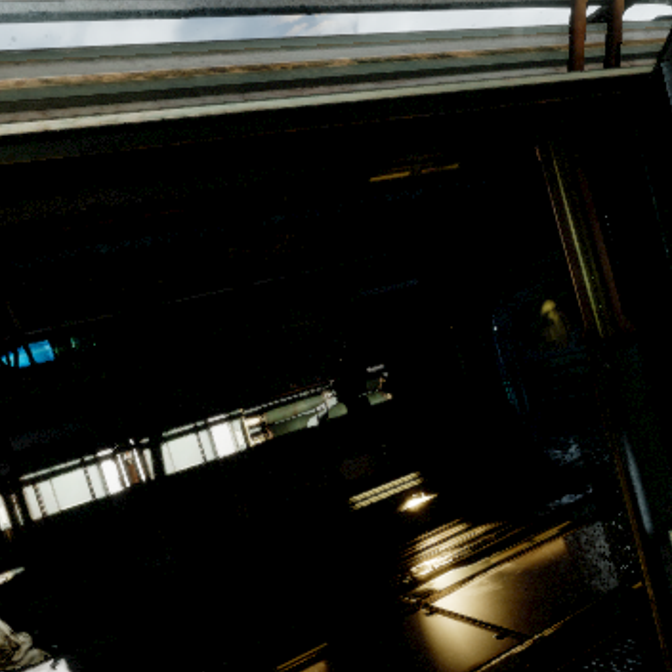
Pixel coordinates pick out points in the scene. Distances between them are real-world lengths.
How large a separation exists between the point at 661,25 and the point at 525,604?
487 cm

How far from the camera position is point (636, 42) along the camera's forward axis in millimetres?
2399

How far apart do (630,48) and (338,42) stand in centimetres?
101

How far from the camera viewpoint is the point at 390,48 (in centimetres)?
194

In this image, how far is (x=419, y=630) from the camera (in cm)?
574

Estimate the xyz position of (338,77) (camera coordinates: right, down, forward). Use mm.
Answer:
(-9, -610, 1618)

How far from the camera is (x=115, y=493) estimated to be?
8.43 m

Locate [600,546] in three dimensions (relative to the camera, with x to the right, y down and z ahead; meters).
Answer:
(2.82, 2.35, 6.85)

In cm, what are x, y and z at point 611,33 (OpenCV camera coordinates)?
(73, -80, 197)

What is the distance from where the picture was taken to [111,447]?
8550 millimetres

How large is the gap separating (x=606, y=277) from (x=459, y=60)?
73cm

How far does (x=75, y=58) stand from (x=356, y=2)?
1474mm

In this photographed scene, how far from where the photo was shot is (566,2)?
3486 mm

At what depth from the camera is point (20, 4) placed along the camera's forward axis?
6.37ft

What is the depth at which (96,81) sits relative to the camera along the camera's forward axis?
1.37m

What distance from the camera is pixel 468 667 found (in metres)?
4.88
